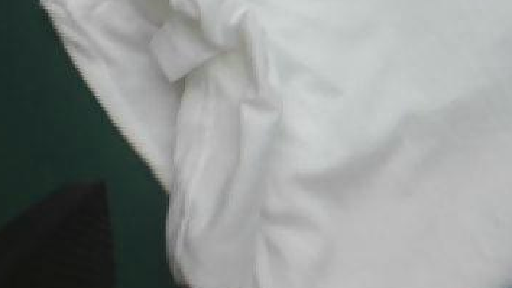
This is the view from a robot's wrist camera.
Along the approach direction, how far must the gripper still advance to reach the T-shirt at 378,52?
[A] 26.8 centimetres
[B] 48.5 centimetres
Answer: [A]
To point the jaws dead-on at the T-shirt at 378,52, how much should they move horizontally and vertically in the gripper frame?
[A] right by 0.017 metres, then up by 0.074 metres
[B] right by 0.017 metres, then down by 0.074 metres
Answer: [B]
